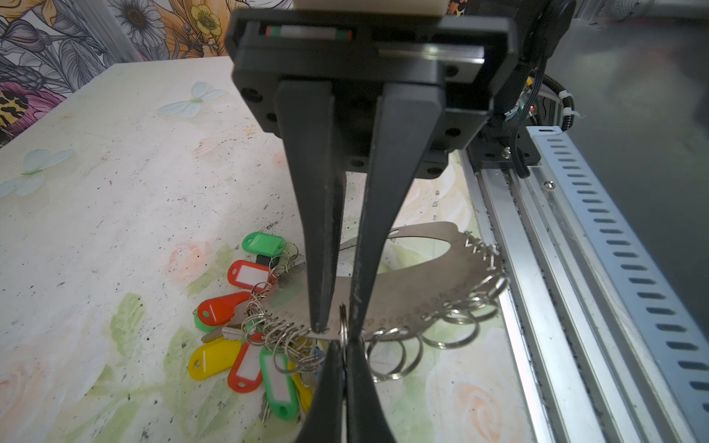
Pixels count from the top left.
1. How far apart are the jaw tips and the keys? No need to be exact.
roughly 118 mm
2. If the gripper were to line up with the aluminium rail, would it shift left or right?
right
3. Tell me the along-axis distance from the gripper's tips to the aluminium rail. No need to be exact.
roughly 107 mm
